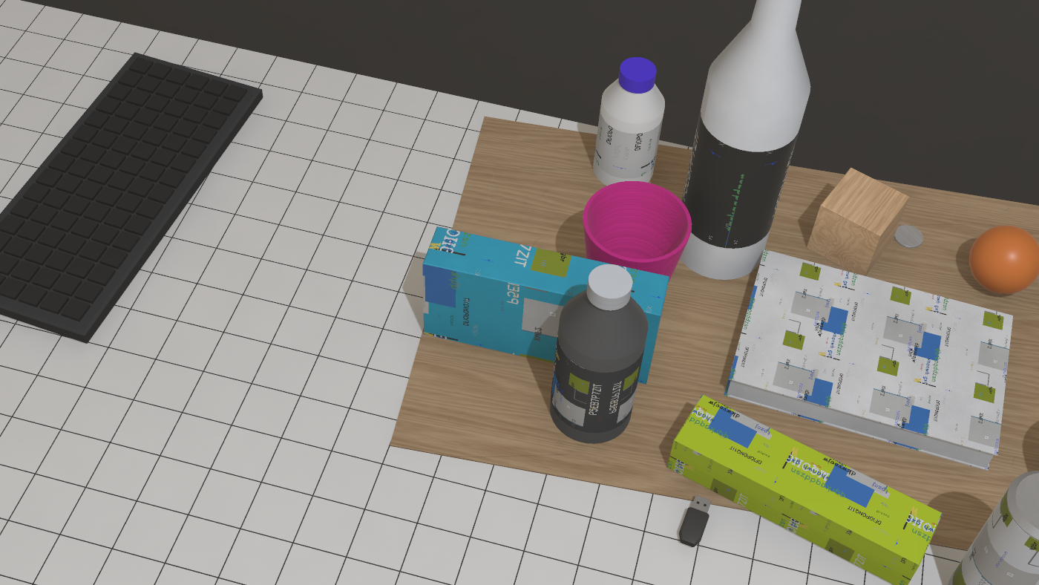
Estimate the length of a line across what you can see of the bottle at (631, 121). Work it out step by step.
Physical size ≈ 5.2 cm
Edge pixels: (599, 117), (660, 126)
Size in pixels = √((660 - 599)² + (126 - 117)²) = 62 px
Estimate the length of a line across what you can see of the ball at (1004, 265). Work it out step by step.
Physical size ≈ 5.5 cm
Edge pixels: (1004, 226), (1004, 293)
Size in pixels = 293 - 226 = 67 px
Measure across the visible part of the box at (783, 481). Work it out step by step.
Physical size ≈ 18.6 cm
Edge pixels: (680, 430), (925, 552)
Size in pixels = √((925 - 680)² + (552 - 430)²) = 274 px
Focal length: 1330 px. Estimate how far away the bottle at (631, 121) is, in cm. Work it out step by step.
Depth = focal length · physical size / size in pixels = 1330 · 5.2 / 62 = 111.5 cm
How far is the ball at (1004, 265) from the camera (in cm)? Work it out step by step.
Depth = focal length · physical size / size in pixels = 1330 · 5.5 / 67 = 109.2 cm
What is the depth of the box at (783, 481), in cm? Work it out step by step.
Depth = focal length · physical size / size in pixels = 1330 · 18.6 / 274 = 90.3 cm
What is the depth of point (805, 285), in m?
1.078
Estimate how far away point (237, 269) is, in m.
1.092
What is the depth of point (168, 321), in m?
1.056
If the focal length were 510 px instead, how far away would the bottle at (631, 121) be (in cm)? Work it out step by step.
Depth = focal length · physical size / size in pixels = 510 · 5.2 / 62 = 42.8 cm
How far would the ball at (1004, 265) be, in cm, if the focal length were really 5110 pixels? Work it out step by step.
Depth = focal length · physical size / size in pixels = 5110 · 5.5 / 67 = 419.5 cm
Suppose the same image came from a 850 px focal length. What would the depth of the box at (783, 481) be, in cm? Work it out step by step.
Depth = focal length · physical size / size in pixels = 850 · 18.6 / 274 = 57.7 cm
